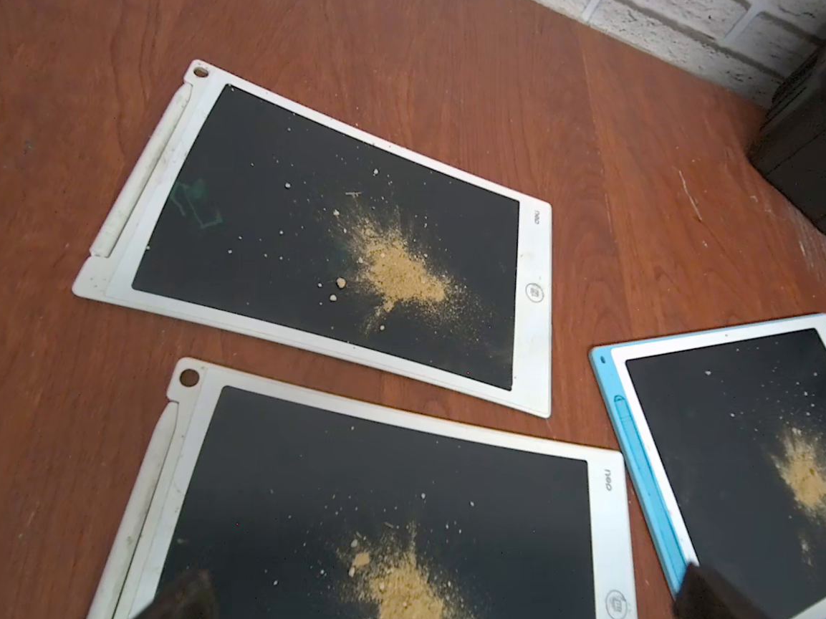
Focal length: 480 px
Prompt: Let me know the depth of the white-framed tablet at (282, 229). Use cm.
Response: 27.1 cm

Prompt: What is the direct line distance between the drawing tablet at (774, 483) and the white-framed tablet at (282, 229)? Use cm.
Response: 35.9 cm

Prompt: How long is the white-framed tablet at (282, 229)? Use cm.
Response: 25.2 cm

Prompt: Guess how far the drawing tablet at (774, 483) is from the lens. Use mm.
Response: 333 mm

